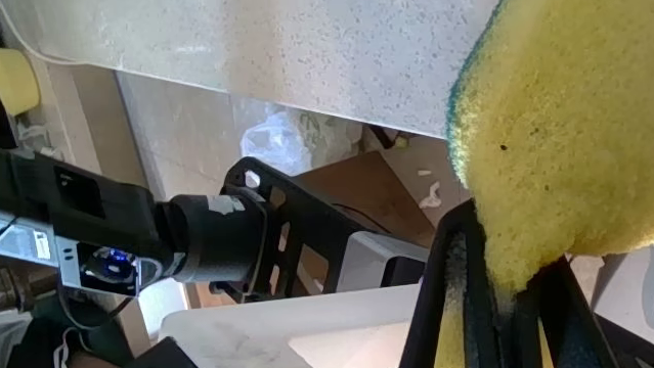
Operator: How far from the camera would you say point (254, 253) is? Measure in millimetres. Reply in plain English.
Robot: Somewhere near 662 mm.
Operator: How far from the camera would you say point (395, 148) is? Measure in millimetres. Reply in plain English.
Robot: Somewhere near 1948 mm.
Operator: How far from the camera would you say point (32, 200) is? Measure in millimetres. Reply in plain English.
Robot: Somewhere near 532 mm.
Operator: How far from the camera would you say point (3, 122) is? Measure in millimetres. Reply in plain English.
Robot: Somewhere near 1439 mm.
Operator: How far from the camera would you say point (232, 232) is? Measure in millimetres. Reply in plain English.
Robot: Somewhere near 650 mm.
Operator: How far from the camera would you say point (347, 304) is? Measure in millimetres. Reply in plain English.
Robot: Somewhere near 413 mm.
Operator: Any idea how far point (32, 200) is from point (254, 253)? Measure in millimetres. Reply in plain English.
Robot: About 204 mm.
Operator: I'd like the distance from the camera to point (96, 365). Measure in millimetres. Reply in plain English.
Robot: About 1344 mm.
